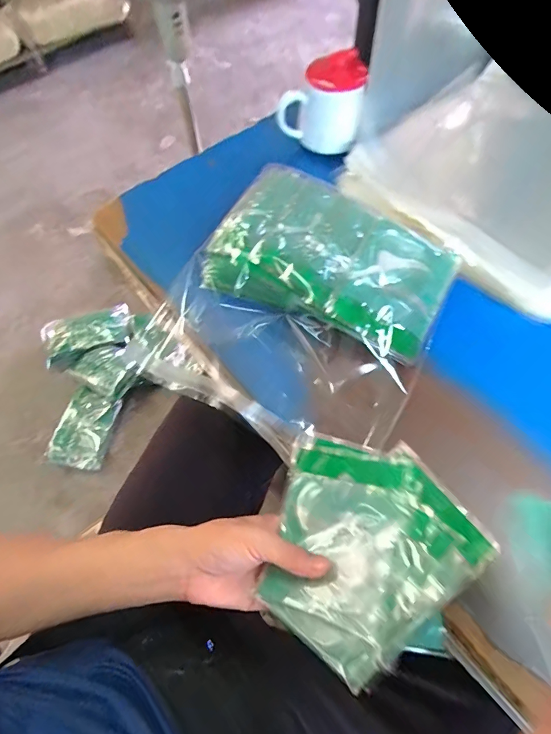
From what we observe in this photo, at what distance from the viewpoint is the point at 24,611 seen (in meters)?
0.337

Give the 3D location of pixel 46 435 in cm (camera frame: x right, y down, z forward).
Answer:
(-68.7, 20.6, 121.4)

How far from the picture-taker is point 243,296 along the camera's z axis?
438 millimetres

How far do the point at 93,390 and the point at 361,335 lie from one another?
1017mm

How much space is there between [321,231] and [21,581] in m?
0.436

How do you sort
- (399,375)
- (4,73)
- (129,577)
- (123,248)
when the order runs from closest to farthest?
(129,577)
(399,375)
(123,248)
(4,73)

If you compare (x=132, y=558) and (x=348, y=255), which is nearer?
(x=132, y=558)

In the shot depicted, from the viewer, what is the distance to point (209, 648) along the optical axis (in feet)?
1.440

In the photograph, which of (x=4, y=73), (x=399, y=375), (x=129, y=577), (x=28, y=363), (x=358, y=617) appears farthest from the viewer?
(x=4, y=73)

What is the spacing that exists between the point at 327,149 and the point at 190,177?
19.1 centimetres

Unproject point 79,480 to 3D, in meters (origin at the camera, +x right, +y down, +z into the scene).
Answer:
(-0.545, 0.316, 1.127)

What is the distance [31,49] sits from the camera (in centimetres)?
153.3

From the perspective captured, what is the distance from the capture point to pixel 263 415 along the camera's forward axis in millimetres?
416

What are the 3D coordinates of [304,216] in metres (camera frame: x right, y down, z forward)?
(0.032, -0.170, 0.456)

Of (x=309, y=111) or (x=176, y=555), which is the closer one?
(x=176, y=555)

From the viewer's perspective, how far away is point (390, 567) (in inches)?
12.52

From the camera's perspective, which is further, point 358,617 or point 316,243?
point 316,243

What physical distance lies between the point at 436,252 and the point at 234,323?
0.764 ft

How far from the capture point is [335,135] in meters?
0.546

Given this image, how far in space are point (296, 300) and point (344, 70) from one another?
0.338 meters

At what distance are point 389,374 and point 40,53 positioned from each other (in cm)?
198.0

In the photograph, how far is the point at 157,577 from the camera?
33.9 cm

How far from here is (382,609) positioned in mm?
306
